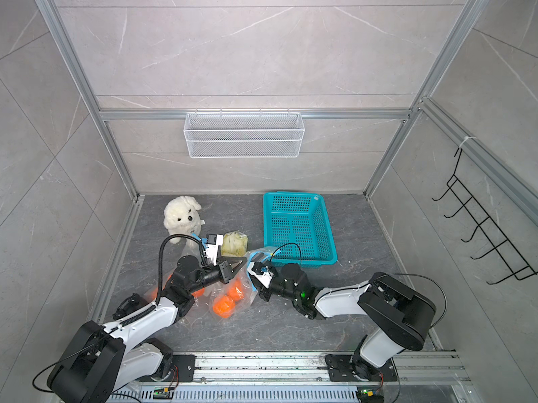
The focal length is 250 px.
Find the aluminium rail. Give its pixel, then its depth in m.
(211, 368), 0.762 m
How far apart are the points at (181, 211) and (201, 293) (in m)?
0.304
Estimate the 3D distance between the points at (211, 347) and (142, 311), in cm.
35.7
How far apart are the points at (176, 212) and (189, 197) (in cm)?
8.3
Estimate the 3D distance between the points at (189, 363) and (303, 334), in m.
0.378
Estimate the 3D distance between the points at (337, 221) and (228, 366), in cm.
74.9
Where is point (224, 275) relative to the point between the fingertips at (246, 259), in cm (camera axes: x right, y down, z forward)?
-6.5, 2.9, -8.0
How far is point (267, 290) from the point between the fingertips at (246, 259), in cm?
11.9
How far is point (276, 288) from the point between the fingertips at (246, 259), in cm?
12.6
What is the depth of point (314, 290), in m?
0.716
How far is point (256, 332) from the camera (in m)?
0.822
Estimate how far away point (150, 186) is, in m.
1.237
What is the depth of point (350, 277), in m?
0.951
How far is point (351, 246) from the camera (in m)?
1.037
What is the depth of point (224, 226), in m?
1.104
